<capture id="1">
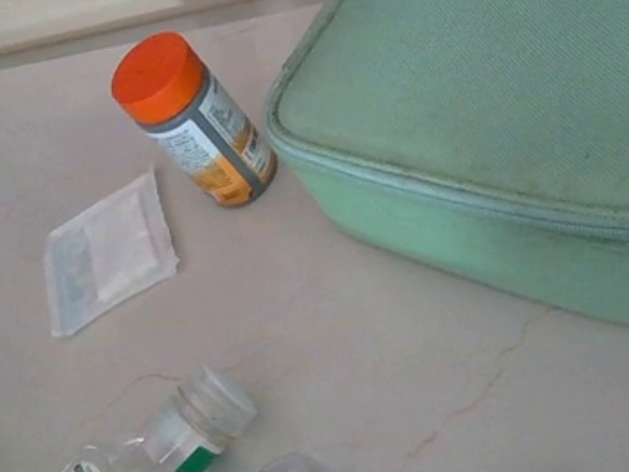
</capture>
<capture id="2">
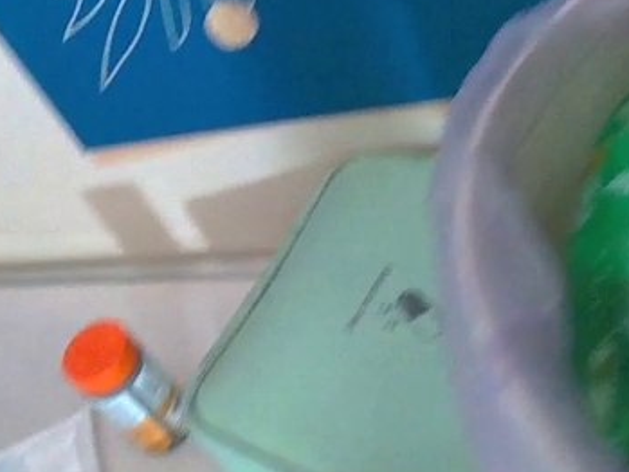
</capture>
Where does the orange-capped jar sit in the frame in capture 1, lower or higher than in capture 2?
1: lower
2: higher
2: higher
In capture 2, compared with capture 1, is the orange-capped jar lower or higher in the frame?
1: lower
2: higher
1: lower
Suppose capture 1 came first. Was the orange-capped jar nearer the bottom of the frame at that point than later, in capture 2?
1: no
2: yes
1: no
